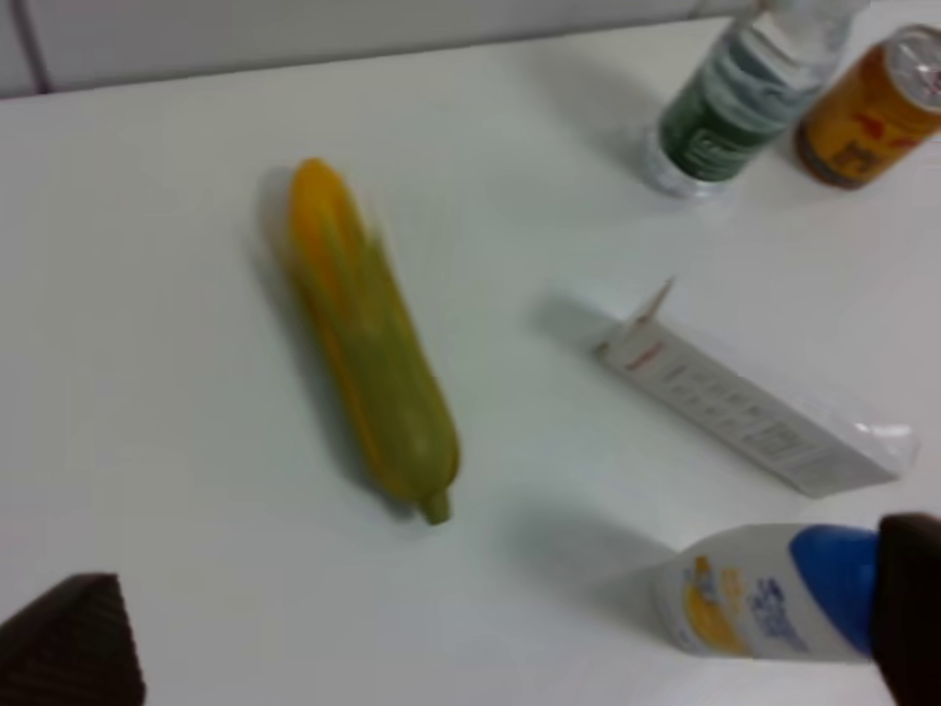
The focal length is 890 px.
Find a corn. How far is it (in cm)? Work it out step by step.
Pixel: (368, 346)
Edge pixels: (297, 168), (439, 523)
Size in pixels = sqrt((439 - 297)**2 + (523 - 168)**2) = 382 px
Real size ~ 18.2 cm
Depth = focal length * real size / size in pixels = 890 * 18.2 / 382 = 42.4 cm
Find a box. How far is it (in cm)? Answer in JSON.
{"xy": [750, 418], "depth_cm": 44.4}
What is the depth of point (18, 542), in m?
0.369
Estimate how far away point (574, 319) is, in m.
0.483
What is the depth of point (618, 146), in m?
0.532
